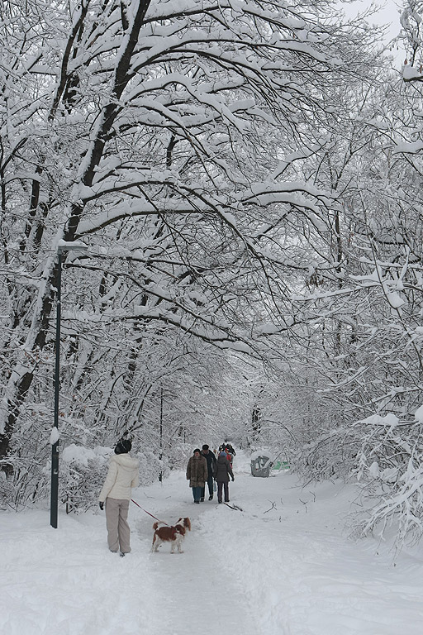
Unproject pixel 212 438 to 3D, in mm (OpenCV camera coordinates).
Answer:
(61, 6001, 30750)

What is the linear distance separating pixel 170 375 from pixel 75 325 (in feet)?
20.9

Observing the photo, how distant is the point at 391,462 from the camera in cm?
939

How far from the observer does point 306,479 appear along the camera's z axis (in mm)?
17812

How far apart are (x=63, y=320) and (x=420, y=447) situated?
21.2 ft

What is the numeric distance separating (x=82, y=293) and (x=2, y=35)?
495cm

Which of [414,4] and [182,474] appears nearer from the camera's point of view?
[414,4]

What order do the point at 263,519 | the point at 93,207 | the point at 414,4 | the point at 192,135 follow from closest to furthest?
the point at 414,4 → the point at 192,135 → the point at 93,207 → the point at 263,519

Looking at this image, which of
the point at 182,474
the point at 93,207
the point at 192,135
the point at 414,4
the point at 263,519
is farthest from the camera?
the point at 182,474

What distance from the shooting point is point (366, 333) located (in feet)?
30.1

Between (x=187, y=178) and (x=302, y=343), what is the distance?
3951 millimetres

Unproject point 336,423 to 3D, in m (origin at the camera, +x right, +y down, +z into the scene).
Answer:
(3.19, 2.70, 15.80)

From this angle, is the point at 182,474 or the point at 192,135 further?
the point at 182,474

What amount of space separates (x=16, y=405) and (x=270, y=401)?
22.0 meters

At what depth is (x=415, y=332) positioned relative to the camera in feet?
23.5

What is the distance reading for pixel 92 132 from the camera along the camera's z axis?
10031 millimetres

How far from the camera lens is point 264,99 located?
394 inches

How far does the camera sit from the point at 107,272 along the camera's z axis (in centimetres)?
1070

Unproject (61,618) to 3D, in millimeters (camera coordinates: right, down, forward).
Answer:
(-1383, 2769, 5719)

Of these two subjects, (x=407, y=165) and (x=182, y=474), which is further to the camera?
(x=182, y=474)

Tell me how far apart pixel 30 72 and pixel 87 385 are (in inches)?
274

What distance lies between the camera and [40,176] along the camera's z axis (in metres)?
11.3

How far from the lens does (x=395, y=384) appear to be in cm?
1016
